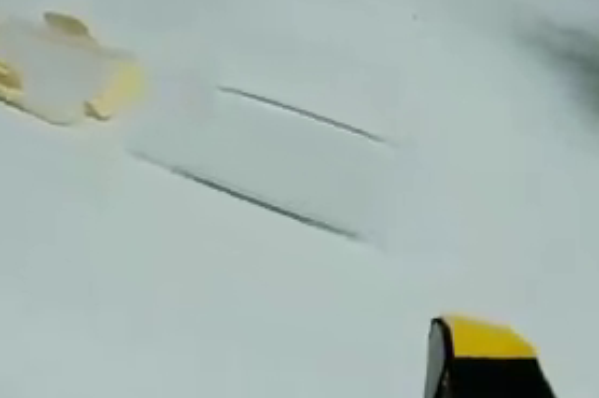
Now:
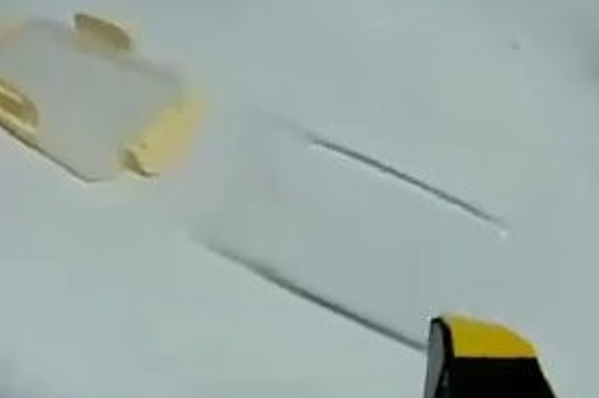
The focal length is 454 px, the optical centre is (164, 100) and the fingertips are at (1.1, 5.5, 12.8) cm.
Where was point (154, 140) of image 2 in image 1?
[109, 95]
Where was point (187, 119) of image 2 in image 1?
[137, 80]
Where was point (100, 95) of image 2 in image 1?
[67, 69]
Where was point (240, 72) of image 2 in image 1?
[178, 48]
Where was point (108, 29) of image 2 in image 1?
[70, 21]
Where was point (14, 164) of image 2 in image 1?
[0, 120]
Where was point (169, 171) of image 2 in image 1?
[120, 115]
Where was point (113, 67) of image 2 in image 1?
[77, 51]
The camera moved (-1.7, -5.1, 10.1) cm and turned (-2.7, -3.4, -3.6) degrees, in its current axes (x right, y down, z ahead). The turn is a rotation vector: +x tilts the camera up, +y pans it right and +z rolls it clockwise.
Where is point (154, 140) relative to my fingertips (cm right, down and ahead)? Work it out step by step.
Match in image 1: (109, 95)
Lens distortion: small
With the camera's turn undone = (109, 95) rotated by (2.7, 3.4, 3.6) degrees = (137, 71)
Shift in y = 71 - 140 = -69 px
Pixels from centre = 71 - 100 = -29 px
Depth = (focal length · move down - pixels from centre · move ahead) / shift = (454 · (-5.1) - (-29) · 10.1) / (-69) = (-2315.4 - (-292.9)) / (-69) = -2022.5 / (-69) = 29.3 cm
Right of the camera = (x - centre x) · depth / focal length = (154 - 164) · 29.3 / 454 = -0.6 cm
Down from the camera = (y - centre y) · depth / focal length = (140 - 100) · 29.3 / 454 = 2.6 cm
From the fingertips = (right, down, depth) - fingertips = (-0.6, 2.6, 29.3) - (1.1, 5.5, 12.8) = (-1.7, -2.9, 16.5) cm
If I closed now, would that point be between the fingertips? no
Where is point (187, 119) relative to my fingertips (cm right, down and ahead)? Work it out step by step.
Match in image 1: (137, 80)
Lens distortion: small
With the camera's turn undone = (137, 80) rotated by (2.7, 3.4, 3.6) degrees = (166, 58)
Shift in y = 58 - 119 = -61 px
Pixels from centre = 58 - 100 = -42 px
Depth = (focal length · move down - pixels from centre · move ahead) / shift = (454 · (-5.1) - (-42) · 10.1) / (-61) = (-2315.4 - (-424.2)) / (-61) = -1891.2 / (-61) = 31.0 cm
Right of the camera = (x - centre x) · depth / focal length = (187 - 164) · 31.0 / 454 = 1.6 cm
Down from the camera = (y - centre y) · depth / focal length = (119 - 100) · 31.0 / 454 = 1.3 cm
From the fingertips = (right, down, depth) - fingertips = (1.6, 1.3, 31.0) - (1.1, 5.5, 12.8) = (0.5, -4.2, 18.2) cm
If I closed now, would that point be between the fingertips? no
